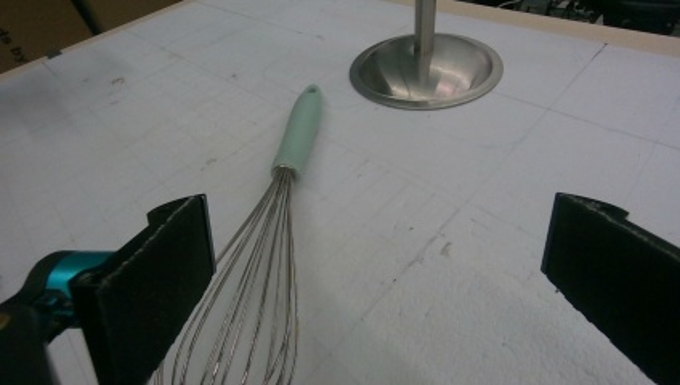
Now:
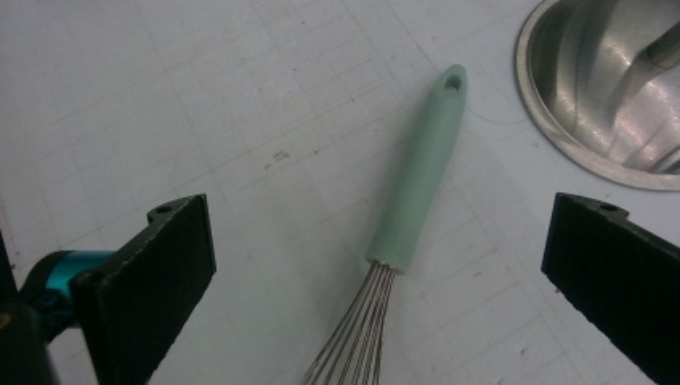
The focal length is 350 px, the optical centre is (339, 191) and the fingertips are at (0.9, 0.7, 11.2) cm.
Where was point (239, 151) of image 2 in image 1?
[181, 168]
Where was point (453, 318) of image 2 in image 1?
[349, 201]
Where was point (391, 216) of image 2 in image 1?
[283, 148]
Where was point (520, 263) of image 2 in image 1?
[386, 161]
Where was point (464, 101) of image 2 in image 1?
[321, 98]
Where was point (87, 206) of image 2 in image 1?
[63, 229]
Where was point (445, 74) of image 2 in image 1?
[306, 89]
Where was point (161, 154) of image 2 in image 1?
[123, 186]
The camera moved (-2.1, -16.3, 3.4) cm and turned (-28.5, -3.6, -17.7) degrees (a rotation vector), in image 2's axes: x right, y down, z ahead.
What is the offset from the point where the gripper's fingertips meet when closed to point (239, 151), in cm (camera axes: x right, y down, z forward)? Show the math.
In image 1: (181, 168)
Lens distortion: small
Corrected for the turn = (181, 168) rotated by (28.5, 3.6, 17.7) degrees = (223, -81)
Parallax in y = -81 - 151 = -232 px
Pixels from centre = -81 - 191 = -272 px
Depth = (focal length * move down - pixels from centre * move ahead) / parallax = (350 * (-16.3) - (-272) * 3.4) / (-232) = (-5705 - (-924.8)) / (-232) = -4780.2 / (-232) = 20.6 cm
Right of the camera = (x - centre x) * depth / focal length = (239 - 339) * 20.6 / 350 = -5.9 cm
Down from the camera = (y - centre y) * depth / focal length = (151 - 191) * 20.6 / 350 = -2.4 cm
From the fingertips = (right, down, depth) - fingertips = (-5.9, -2.4, 20.6) - (0.9, 0.7, 11.2) = (-6.8, -3.1, 9.4) cm
Between the fingers? no
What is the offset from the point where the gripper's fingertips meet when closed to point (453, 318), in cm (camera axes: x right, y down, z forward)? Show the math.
In image 1: (349, 201)
Lens distortion: small
Corrected for the turn = (349, 201) rotated by (28.5, 3.6, 17.7) degrees = (399, 23)
Parallax in y = 23 - 318 = -295 px
Pixels from centre = 23 - 191 = -168 px
Depth = (focal length * move down - pixels from centre * move ahead) / parallax = (350 * (-16.3) - (-168) * 3.4) / (-295) = (-5705 - (-571.2)) / (-295) = -5133.8 / (-295) = 17.4 cm
Right of the camera = (x - centre x) * depth / focal length = (453 - 339) * 17.4 / 350 = 5.7 cm
Down from the camera = (y - centre y) * depth / focal length = (318 - 191) * 17.4 / 350 = 6.3 cm
From the fingertips = (right, down, depth) - fingertips = (5.7, 6.3, 17.4) - (0.9, 0.7, 11.2) = (4.8, 5.6, 6.2) cm
Between the fingers? no
